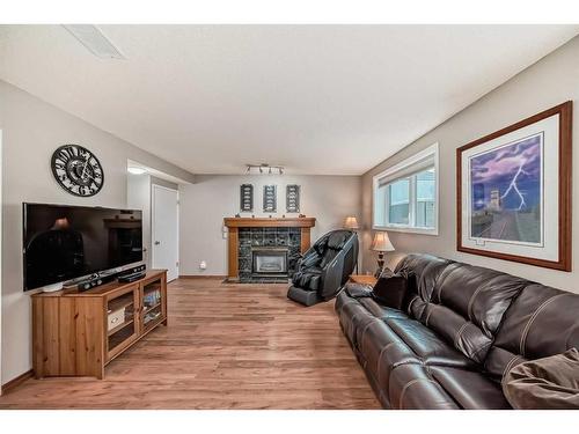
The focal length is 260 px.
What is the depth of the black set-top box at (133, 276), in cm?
255.5
